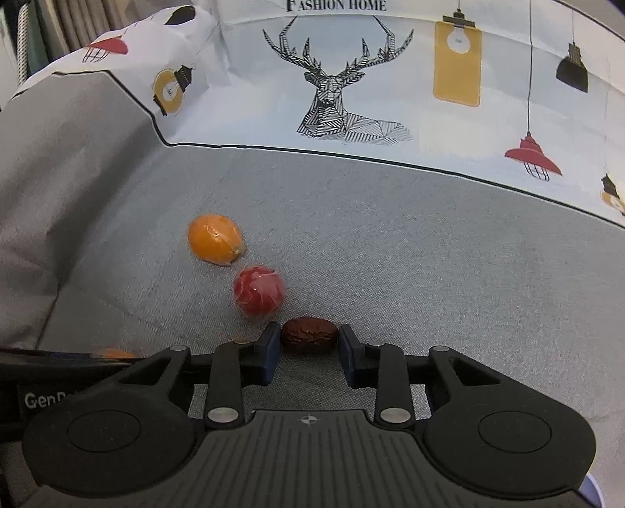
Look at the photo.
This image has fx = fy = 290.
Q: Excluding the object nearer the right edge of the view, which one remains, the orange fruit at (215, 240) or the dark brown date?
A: the orange fruit
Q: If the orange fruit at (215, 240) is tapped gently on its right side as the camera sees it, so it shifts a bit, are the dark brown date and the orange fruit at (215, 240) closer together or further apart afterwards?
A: further apart
